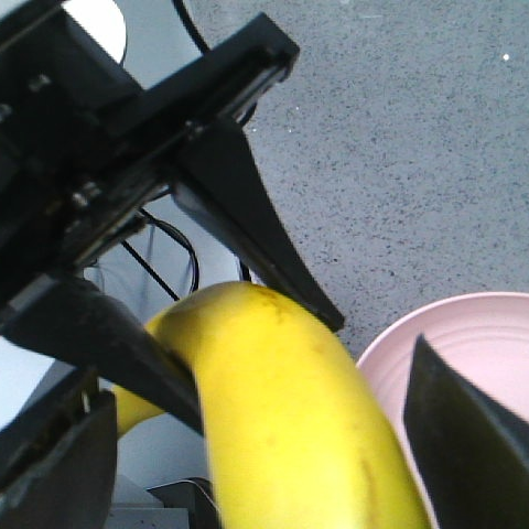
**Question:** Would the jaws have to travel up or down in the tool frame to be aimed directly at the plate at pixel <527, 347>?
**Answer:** down

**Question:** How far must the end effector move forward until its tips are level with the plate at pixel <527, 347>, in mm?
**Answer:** 193 mm

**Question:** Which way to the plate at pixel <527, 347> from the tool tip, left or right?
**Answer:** right

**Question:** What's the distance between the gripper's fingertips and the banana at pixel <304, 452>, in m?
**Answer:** 0.022 m

